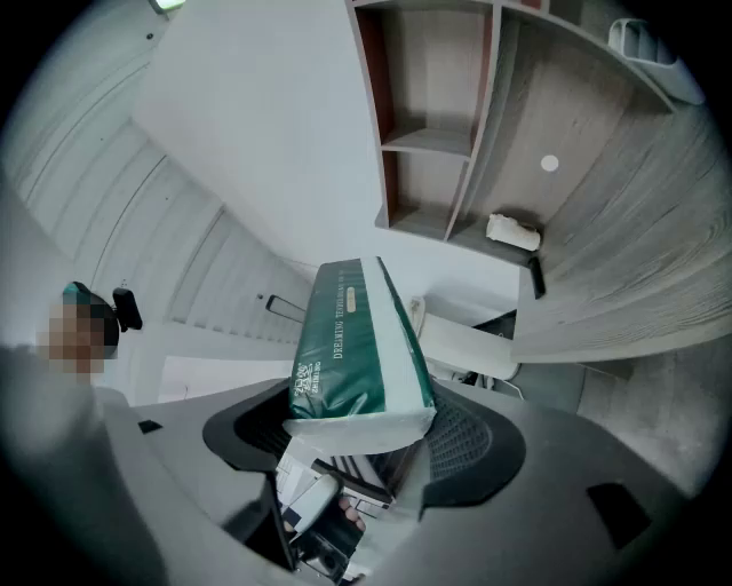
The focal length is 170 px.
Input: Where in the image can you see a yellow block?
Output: There isn't a yellow block in this view.
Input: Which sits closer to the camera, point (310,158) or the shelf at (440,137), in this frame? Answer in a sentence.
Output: Looking at point (310,158) and the shelf at (440,137), the camera sits closer to the shelf at (440,137).
